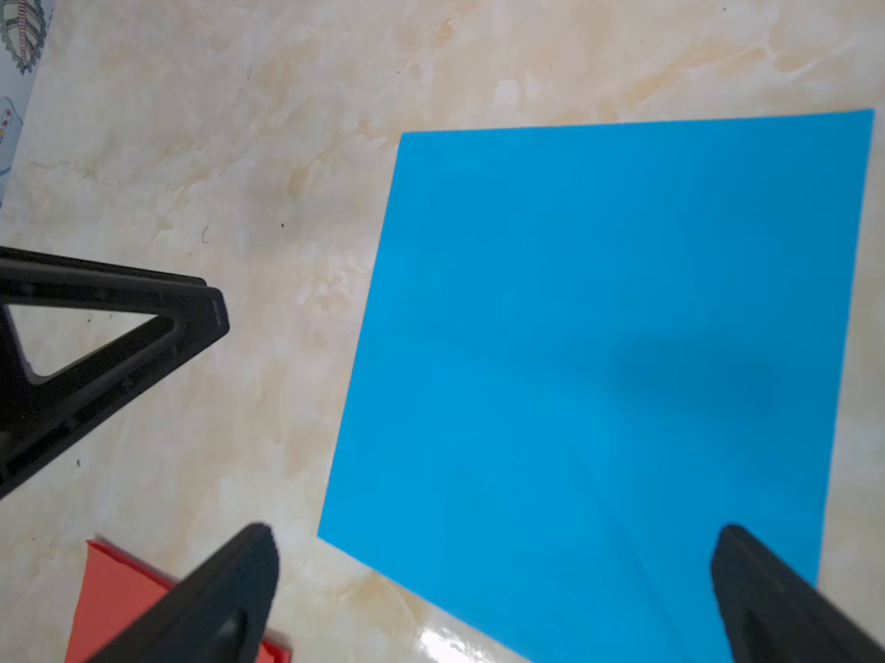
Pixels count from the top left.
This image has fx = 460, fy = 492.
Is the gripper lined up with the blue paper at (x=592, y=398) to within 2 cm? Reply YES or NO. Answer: NO
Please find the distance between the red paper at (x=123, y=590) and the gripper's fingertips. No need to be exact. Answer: 31 cm
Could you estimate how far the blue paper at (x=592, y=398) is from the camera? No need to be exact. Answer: 17 cm
